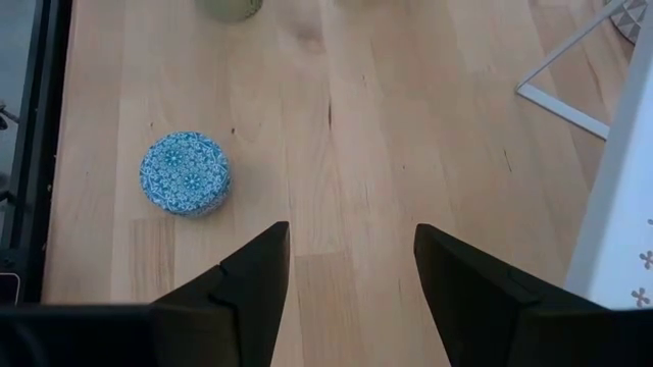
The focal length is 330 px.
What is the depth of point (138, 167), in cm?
27.4
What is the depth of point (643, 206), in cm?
14.0
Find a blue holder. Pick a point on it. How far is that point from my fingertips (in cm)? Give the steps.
Where the fingertips would meet: pixel (357, 239), depth ≈ 10.9 cm
Blue holder: pixel (184, 172), depth ≈ 23.7 cm
Forward = object depth − fingertip depth = 23.7 − 10.9 = 12.8 cm
Right of the fingertips ≈ -11.2 cm
Down from the fingertips ≈ -2.6 cm
Total distance = √(forward² + right² + down²) = √(12.8² + (-11.2)² + (-2.6)²) = 17.2 cm
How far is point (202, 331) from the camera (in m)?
0.05
